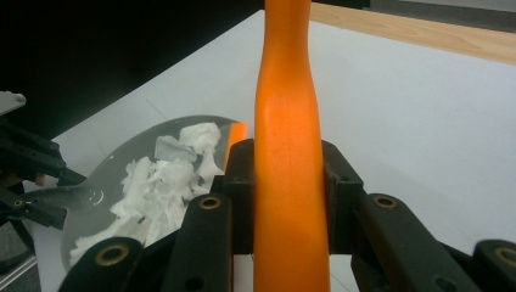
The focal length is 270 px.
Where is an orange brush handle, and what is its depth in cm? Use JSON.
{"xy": [291, 228], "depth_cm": 7.9}
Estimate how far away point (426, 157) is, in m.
0.239
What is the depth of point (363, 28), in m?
0.434
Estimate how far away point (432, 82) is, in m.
0.295
